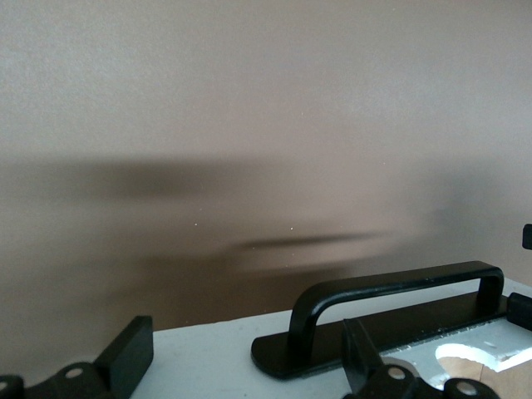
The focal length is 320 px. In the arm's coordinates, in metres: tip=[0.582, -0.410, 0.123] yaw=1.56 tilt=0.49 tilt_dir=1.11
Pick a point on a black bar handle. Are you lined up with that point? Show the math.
Black bar handle: pixel (322, 295)
Where the gripper would land: (188, 235)
Gap right in the picture ≈ 0.033 m
Gap up in the picture ≈ 0.017 m (measured parallel to the ground, though from here the point appears below the landing spot)
Picture right, in the arm's axes = (cos(yaw), sin(yaw)) = (cos(1.56), sin(1.56)) = (0.011, 1.000)
Picture up, in the arm's axes = (-sin(yaw), cos(yaw)) = (-1.000, 0.011)
Move = gap right * picture right + gap up * picture up = 0.033 * (0.011, 1.000) + 0.017 * (-1.000, 0.011) = (-0.017, 0.033) m
Target = tip + move = (0.582, -0.410) + (-0.017, 0.033) = (0.565, -0.377) m
Distance to move = sqrt((-0.017)^2 + 0.033^2) = 0.037 m
Lined up (within 0.02 m)? 0.037 >= 0.02, so no
